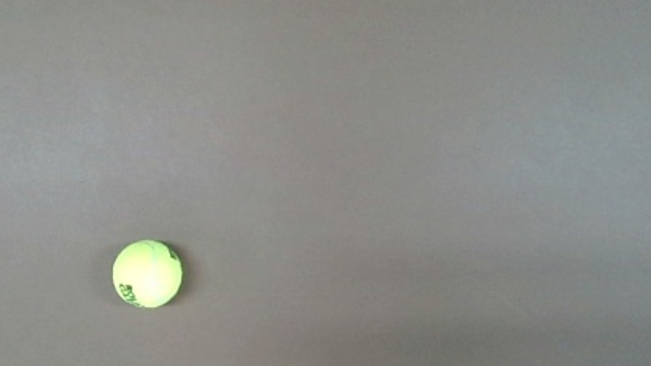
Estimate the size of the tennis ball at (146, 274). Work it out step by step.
Real size ≈ 6.4 cm
Edge pixels: (113, 274), (180, 274)
Apparent size = 180 − 113 = 67 px
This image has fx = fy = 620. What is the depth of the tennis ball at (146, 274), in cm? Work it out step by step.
Distance from the camera = focal length × real size / apparent size = 620 × 6.4 / 67 = 59.2 cm
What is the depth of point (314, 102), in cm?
63.5
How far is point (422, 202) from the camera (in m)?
0.640
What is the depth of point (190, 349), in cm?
65.7
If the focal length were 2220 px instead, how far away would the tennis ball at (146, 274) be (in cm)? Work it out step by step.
Distance from the camera = focal length × real size / apparent size = 2220 × 6.4 / 67 = 212.1 cm
